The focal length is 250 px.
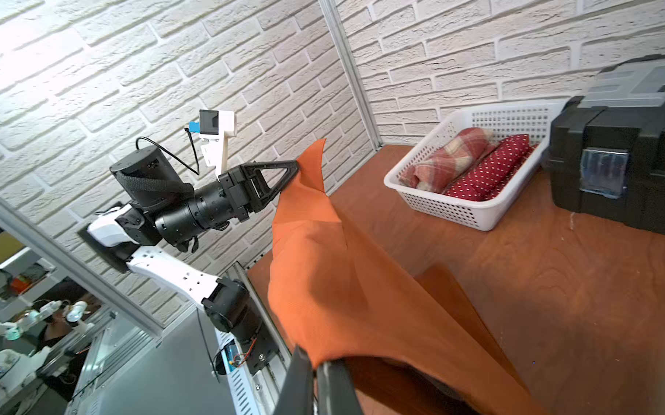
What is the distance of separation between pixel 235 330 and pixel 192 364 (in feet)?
0.588

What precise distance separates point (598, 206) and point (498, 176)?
160 mm

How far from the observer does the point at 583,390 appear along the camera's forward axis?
0.307 meters

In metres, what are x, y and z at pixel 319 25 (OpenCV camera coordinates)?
(-0.045, -0.560, 0.800)

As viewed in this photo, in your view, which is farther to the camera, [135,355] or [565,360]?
[135,355]

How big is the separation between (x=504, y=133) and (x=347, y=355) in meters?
0.719

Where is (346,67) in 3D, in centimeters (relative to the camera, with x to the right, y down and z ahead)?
(4.7, -46.5, 87.0)

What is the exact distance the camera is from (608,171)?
369 mm

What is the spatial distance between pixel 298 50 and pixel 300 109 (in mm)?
169

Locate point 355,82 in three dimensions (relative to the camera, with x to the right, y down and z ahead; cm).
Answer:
(8.1, -42.0, 88.5)

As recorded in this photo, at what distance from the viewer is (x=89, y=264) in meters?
0.611

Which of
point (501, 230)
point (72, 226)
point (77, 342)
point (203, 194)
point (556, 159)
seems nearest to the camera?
point (203, 194)

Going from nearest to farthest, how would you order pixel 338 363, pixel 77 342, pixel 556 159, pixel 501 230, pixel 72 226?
pixel 338 363 → pixel 556 159 → pixel 501 230 → pixel 72 226 → pixel 77 342

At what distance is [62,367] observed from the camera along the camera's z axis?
0.910m

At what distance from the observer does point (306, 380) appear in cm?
6.9

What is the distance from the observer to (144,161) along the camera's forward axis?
0.302 meters

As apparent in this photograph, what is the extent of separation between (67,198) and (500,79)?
3.465 ft

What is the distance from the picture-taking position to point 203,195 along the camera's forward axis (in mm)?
329

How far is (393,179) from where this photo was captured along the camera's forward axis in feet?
2.066

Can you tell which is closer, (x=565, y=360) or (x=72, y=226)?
(x=565, y=360)

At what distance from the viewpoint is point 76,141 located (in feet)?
1.800

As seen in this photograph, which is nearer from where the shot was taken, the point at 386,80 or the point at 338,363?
the point at 338,363

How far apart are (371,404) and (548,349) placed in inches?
10.02
